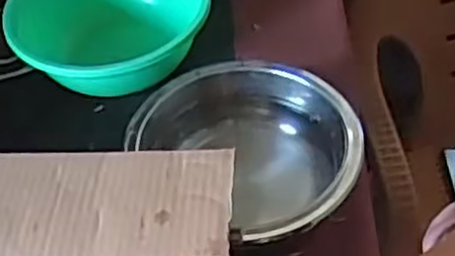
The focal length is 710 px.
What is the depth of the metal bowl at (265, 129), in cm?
73.2
